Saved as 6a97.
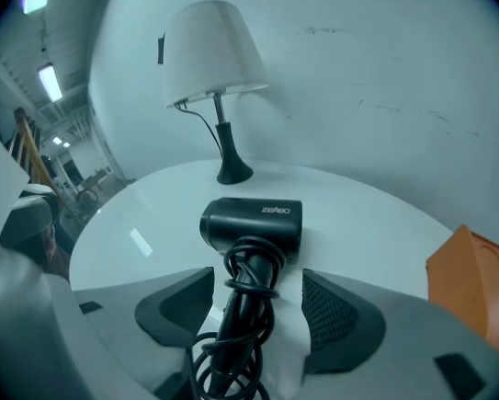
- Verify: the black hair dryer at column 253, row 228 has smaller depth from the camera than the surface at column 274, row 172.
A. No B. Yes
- B.
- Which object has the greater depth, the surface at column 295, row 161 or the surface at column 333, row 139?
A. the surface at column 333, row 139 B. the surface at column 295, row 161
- B.
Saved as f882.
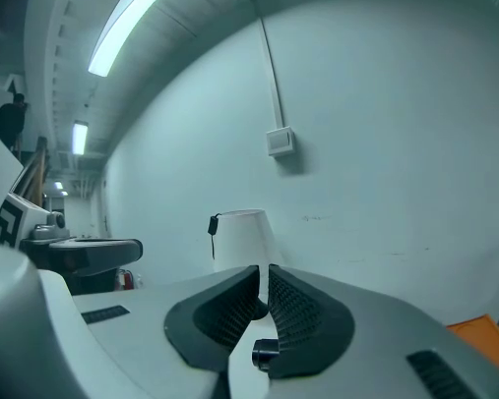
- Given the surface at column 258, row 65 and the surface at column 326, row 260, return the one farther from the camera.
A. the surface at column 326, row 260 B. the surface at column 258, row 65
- B.
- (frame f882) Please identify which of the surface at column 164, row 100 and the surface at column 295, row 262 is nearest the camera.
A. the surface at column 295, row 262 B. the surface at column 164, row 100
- A.
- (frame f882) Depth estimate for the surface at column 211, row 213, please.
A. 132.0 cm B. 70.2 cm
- B.
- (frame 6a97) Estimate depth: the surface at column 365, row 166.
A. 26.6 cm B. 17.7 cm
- A.
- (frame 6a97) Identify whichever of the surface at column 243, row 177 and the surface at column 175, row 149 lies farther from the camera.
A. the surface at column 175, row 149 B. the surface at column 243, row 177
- A.
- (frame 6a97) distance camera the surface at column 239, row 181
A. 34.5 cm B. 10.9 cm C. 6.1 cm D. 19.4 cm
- A.
